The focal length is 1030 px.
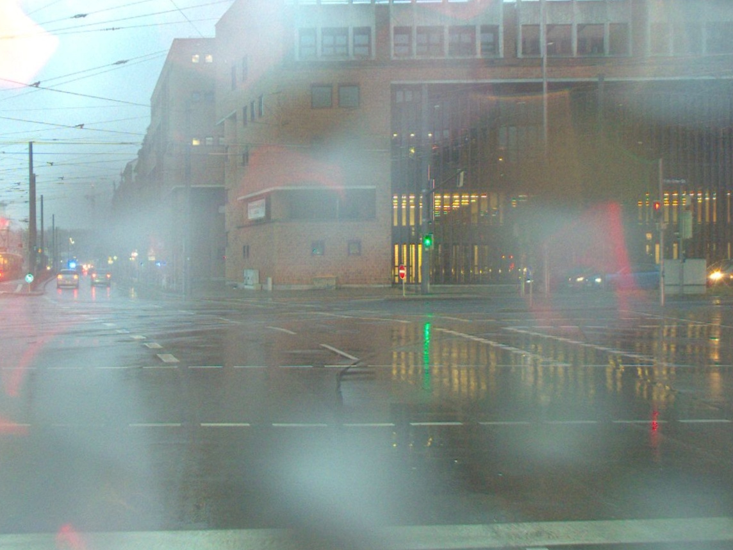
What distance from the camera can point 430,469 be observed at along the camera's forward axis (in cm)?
790

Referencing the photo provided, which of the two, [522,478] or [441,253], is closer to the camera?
[522,478]

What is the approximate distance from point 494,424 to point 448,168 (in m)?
58.2

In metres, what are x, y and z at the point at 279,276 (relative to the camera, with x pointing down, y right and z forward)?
(0.12, -5.79, 68.56)

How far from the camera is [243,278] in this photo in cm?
7864

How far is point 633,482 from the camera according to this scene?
24.3 ft

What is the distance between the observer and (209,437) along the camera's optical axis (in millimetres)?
8920

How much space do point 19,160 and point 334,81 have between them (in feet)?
187

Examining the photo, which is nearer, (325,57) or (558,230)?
(558,230)

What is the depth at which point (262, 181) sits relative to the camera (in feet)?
236

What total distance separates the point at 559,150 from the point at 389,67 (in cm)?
2629

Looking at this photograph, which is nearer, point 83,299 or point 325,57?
point 83,299

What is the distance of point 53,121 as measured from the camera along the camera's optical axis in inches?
497

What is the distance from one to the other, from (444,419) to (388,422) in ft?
1.90

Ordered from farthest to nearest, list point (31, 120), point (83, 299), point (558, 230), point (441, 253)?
1. point (441, 253)
2. point (83, 299)
3. point (558, 230)
4. point (31, 120)

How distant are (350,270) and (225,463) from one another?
2398 inches

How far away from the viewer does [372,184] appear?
226 ft

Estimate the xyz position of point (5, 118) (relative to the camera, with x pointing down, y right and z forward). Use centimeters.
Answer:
(-187, -452, 1265)

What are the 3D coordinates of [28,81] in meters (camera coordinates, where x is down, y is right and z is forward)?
(-2.30, -4.21, 12.63)

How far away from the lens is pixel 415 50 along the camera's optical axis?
68812 millimetres

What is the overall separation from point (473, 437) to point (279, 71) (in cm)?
6107

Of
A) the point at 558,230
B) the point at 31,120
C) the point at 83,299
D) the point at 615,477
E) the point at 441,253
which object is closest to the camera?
the point at 615,477

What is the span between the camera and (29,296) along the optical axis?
57.6 meters
